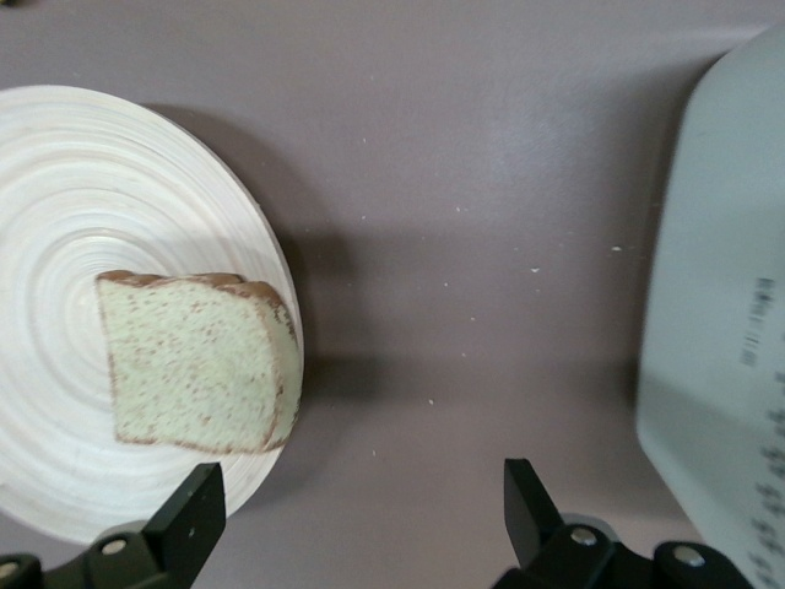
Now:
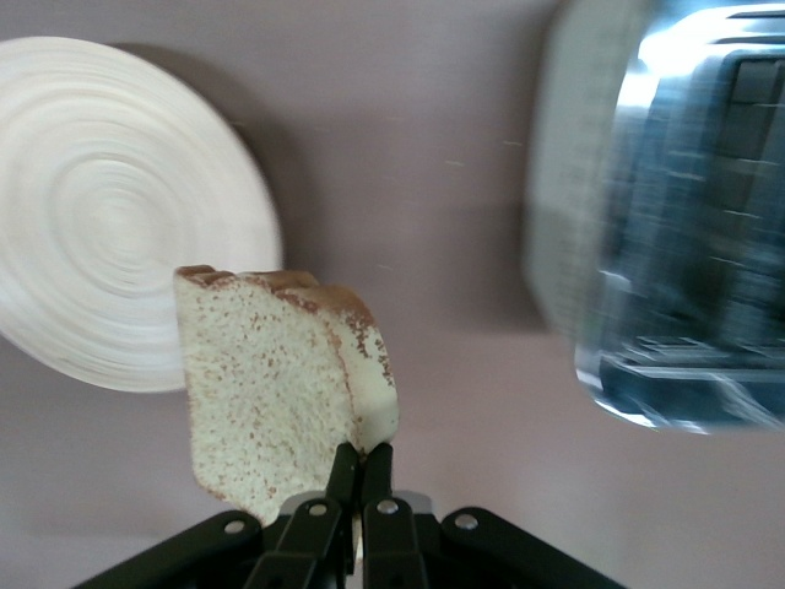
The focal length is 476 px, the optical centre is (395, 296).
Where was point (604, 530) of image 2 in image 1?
out of view
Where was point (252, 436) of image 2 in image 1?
moved
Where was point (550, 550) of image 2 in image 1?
on the gripper
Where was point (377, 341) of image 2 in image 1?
moved
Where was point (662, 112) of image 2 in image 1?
out of view
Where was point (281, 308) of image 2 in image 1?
moved
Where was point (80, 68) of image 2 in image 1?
[90, 126]
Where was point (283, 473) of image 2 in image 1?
moved
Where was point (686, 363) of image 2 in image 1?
out of view
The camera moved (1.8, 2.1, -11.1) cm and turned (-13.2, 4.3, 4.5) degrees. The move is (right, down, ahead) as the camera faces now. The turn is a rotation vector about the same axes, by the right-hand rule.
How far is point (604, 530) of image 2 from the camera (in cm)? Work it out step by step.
Match in image 1: out of view, so can't triangulate
Depth by eye: about 54.3 cm
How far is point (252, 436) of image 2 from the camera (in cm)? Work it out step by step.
Match in image 1: it moved, so can't triangulate
Depth by eye: about 18.2 cm
